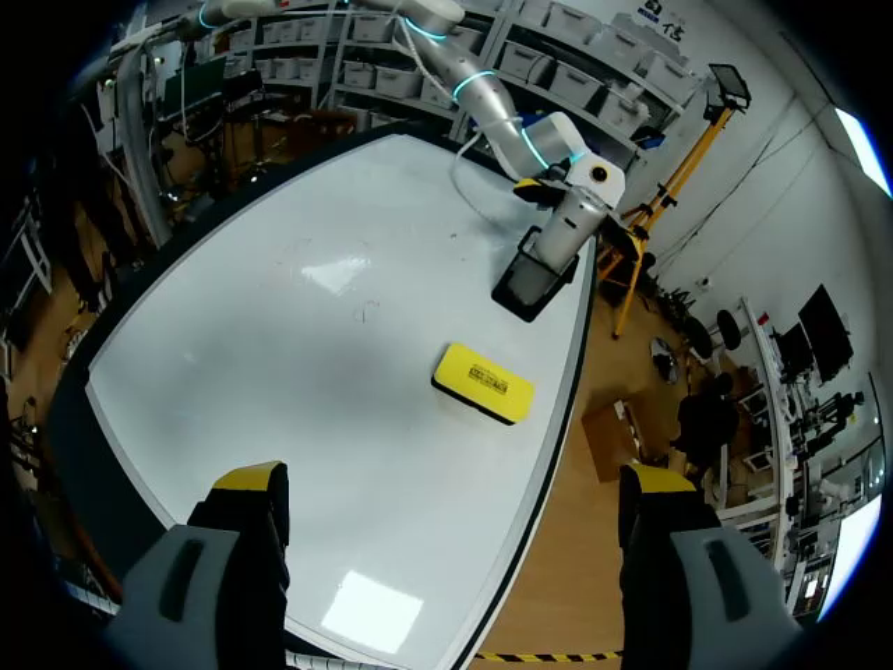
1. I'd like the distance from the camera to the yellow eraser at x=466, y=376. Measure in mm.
314 mm
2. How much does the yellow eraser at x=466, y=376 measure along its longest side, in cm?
11.0 cm
